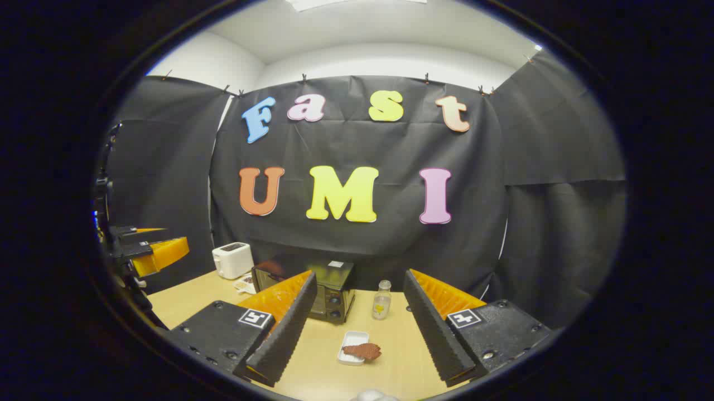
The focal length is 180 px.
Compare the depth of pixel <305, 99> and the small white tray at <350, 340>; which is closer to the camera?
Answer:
small white tray at <350, 340>
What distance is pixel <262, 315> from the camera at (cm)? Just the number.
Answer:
6.5
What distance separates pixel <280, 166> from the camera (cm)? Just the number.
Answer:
91.7
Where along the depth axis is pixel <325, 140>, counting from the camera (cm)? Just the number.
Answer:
90.3
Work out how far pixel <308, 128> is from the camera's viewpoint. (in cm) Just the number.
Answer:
90.1
